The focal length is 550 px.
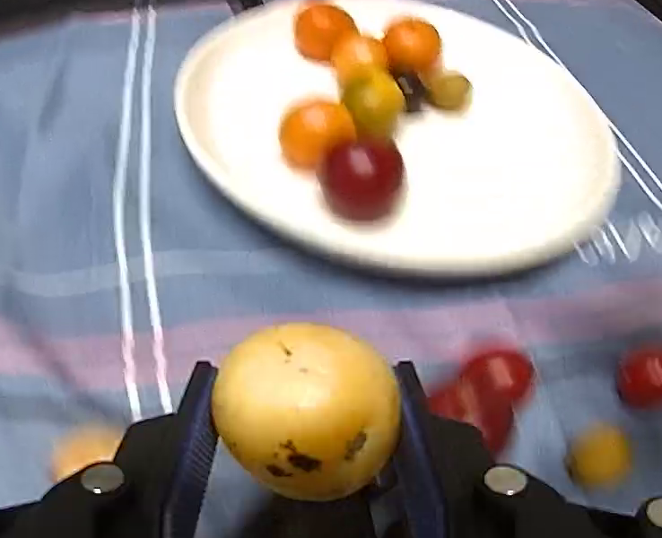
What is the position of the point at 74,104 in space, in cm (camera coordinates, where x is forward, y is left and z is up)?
(31.8, 16.6, 10.5)

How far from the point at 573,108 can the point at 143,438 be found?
32.8cm

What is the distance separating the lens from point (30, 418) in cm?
18.9

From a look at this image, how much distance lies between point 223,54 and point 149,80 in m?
0.061

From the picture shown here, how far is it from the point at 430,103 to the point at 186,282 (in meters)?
0.194

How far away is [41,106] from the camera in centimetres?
31.1

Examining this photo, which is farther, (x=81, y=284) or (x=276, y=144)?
(x=276, y=144)

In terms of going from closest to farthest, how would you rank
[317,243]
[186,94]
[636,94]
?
[317,243], [186,94], [636,94]

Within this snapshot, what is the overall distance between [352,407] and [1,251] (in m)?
0.225

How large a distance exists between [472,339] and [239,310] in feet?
0.337

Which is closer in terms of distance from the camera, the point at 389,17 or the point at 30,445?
the point at 30,445

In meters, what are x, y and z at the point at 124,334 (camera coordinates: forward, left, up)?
(0.224, 0.088, -0.029)

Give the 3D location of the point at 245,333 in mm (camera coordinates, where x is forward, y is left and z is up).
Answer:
(229, 36, -27)

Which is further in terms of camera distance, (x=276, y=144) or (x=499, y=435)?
(x=276, y=144)

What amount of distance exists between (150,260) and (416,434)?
0.185 meters

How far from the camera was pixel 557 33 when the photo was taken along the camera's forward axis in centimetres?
41.0

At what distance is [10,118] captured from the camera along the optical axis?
11.92 inches

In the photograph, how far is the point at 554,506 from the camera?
0.069m

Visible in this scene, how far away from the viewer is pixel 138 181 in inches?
10.95

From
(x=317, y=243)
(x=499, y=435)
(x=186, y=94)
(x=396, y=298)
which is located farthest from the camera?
(x=186, y=94)

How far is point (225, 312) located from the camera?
234 mm

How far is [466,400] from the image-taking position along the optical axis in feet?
0.578

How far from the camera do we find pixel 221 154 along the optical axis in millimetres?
276
